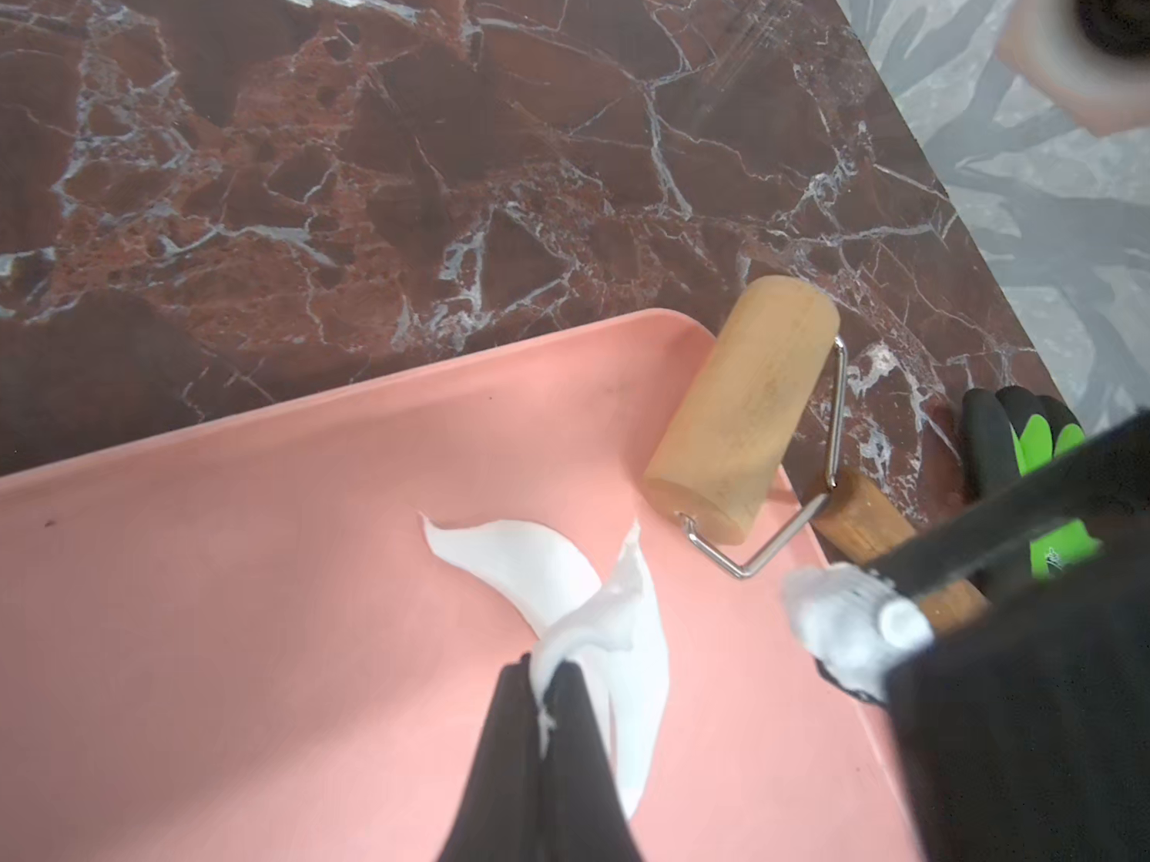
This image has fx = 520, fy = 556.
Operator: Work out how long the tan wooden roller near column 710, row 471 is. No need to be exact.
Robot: 10 cm
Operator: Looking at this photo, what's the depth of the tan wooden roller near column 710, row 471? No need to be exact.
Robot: 17 cm
